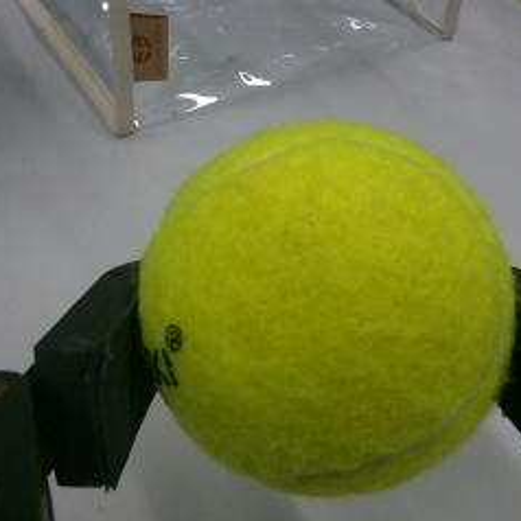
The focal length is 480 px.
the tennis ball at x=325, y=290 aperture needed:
6 cm.
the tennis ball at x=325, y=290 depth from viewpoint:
6 cm.
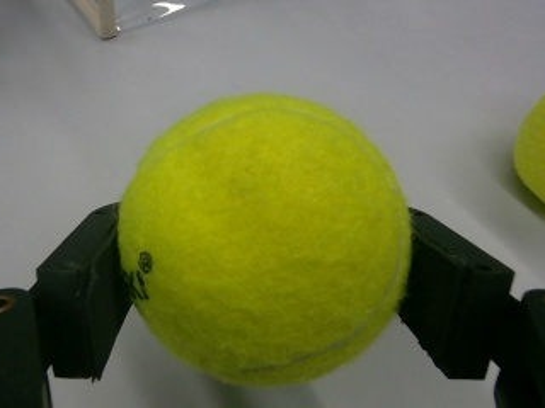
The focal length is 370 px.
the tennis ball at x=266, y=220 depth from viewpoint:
6 cm.
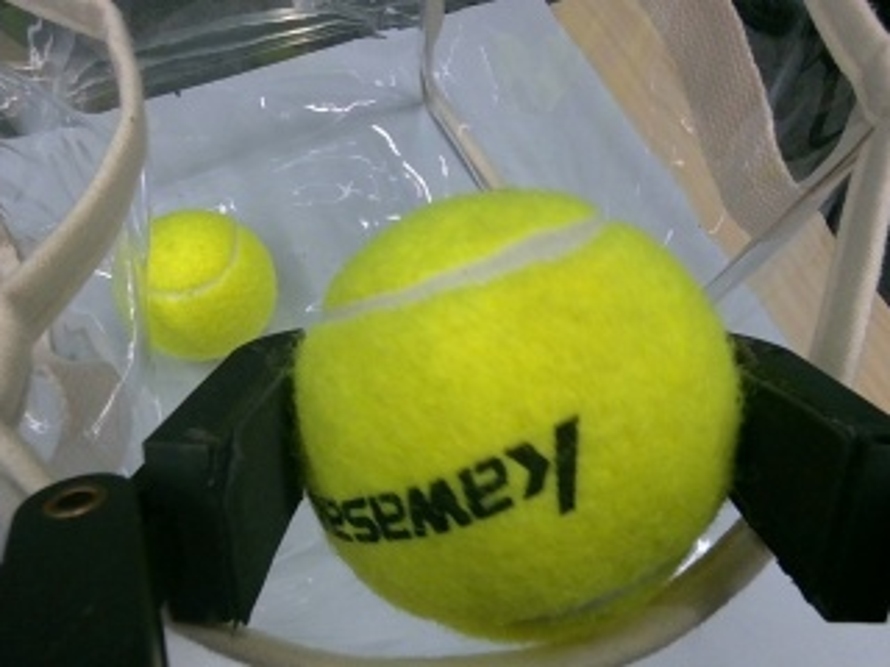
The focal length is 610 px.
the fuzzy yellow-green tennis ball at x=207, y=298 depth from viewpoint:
24 cm.
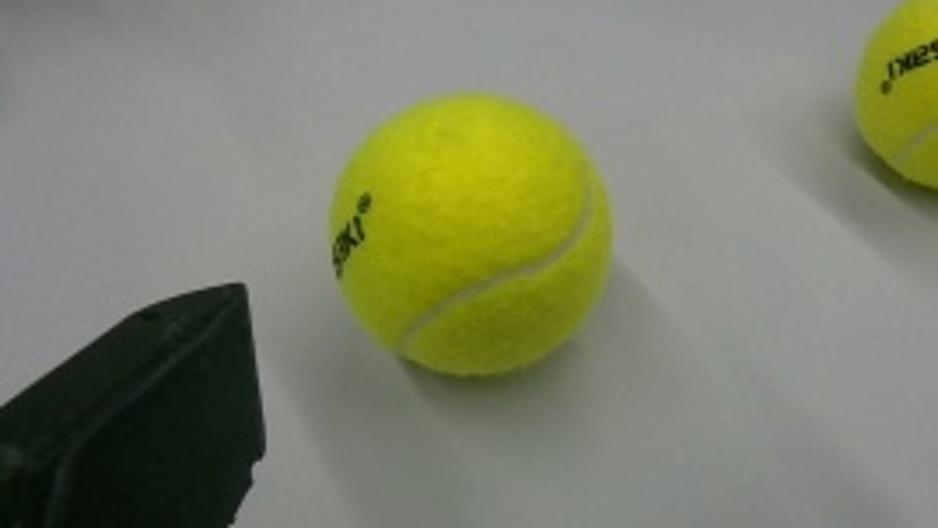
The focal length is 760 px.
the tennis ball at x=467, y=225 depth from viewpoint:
15 cm.
